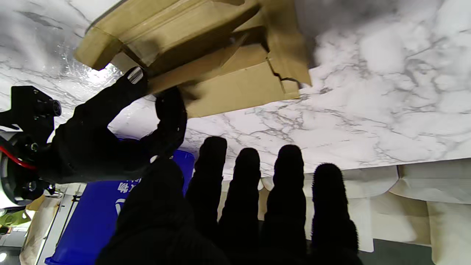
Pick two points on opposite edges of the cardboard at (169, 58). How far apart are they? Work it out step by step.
Actual span ≈ 21.0 cm
Endpoints: (77, 58), (307, 58)
Apparent span = 307 - 77 = 230 px
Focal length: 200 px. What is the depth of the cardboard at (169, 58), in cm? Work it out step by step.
Depth = focal length × actual span / apparent span = 200 × 21.0 / 230 = 18.3 cm
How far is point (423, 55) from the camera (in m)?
0.167
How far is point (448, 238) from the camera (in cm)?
45.3
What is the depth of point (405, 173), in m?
0.556
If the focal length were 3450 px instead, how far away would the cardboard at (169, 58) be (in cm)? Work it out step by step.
Depth = focal length × actual span / apparent span = 3450 × 21.0 / 230 = 315.0 cm
